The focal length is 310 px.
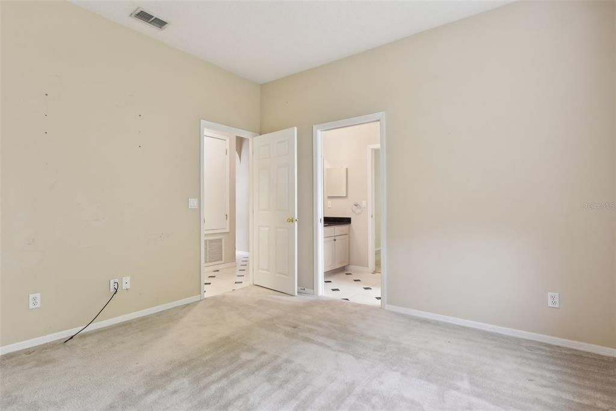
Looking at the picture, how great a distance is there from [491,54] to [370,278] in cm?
330

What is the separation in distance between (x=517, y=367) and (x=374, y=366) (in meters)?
0.97

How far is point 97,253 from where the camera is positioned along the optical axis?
113 inches

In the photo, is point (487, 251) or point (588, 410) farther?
point (487, 251)

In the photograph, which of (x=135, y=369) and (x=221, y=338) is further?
(x=221, y=338)

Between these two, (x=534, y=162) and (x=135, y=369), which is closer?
(x=135, y=369)

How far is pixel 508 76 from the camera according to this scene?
2.69 metres

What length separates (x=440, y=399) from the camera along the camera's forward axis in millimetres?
1778

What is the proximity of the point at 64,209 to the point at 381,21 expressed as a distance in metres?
3.31

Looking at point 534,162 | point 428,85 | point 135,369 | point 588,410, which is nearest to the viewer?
point 588,410

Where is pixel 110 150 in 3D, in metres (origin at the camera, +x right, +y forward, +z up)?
(-1.88, 2.96, 0.52)

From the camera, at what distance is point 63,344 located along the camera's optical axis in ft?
8.29

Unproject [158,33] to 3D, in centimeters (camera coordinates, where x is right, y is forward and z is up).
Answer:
(-152, 317, 175)

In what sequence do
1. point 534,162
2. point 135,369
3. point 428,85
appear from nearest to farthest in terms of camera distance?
point 135,369 → point 534,162 → point 428,85

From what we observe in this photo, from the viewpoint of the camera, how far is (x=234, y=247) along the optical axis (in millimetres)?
6023

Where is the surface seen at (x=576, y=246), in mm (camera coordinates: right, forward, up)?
(2099, 2428, -320)

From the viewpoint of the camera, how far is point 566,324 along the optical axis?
2469 mm

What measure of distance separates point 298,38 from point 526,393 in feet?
11.4

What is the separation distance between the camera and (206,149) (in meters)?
5.73

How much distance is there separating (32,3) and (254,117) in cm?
246

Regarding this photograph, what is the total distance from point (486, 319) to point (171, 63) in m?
4.11

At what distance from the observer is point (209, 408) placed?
5.61 feet

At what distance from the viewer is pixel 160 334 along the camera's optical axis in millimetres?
2721
